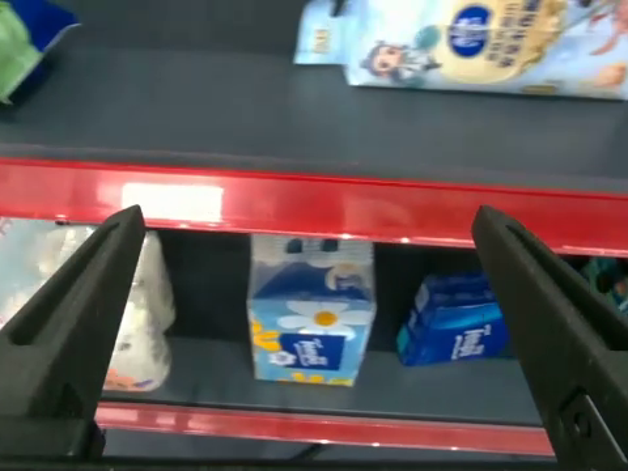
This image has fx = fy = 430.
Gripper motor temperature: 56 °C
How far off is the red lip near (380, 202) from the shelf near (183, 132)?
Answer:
~125 millimeters.
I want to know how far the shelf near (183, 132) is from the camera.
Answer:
~256 millimeters.
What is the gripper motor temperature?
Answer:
The gripper motor temperature is 56 °C.
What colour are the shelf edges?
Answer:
The shelf edges are red.
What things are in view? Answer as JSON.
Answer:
["shelves with red edges", "blue box with a white flower", "dark blue pack", "white plastic pack", "light blue bag", "green and blue pack", "black gripper fingers"]
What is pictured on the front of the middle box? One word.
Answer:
Flower
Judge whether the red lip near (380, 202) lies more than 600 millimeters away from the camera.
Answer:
No.
